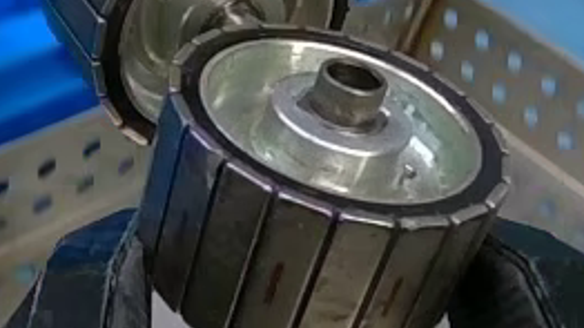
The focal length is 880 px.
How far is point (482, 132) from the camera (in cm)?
9.1
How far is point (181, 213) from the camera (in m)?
0.085
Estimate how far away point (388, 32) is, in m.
0.322
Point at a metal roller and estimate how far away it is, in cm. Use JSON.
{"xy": [317, 199], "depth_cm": 7.7}
